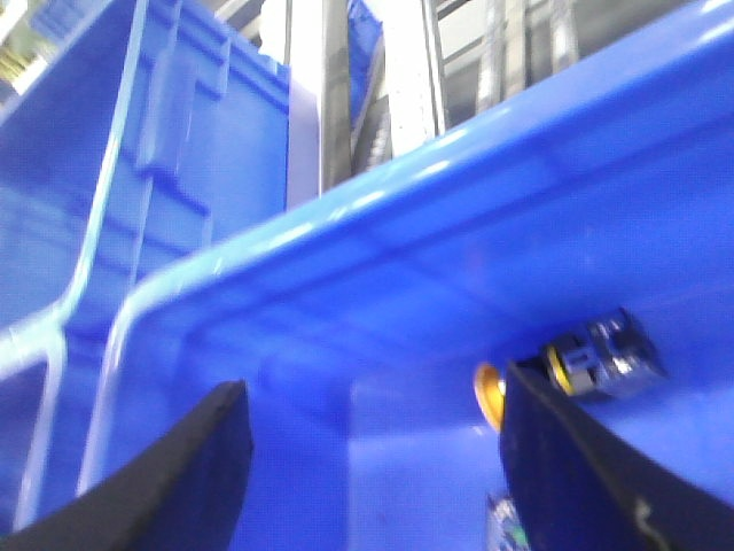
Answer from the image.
Estimate the camera's range to the point at [710, 318]. (in centimeters) Round it. Format: JSON
Answer:
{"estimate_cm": 26}
Estimate the camera's range to the point at [325, 161]. (in centimeters) Round it. Format: JSON
Answer:
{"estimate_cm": 46}
Estimate the camera's range to the point at [686, 220]. (in centimeters) Round it. Format: JSON
Answer:
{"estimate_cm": 20}
Estimate the camera's range to the point at [351, 424]. (in centimeters) Round it. Format: JSON
Answer:
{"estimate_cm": 36}
Estimate the camera's range to the point at [68, 212]. (in centimeters) Round it. Format: JSON
Answer:
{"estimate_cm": 76}
Estimate the camera's range to the point at [34, 105]. (in centimeters) Round it. Format: JSON
Answer:
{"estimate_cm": 60}
Tell me the distance between the camera and the point at [418, 225]. (in centimeters) Round it. Format: JSON
Answer:
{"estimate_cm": 20}
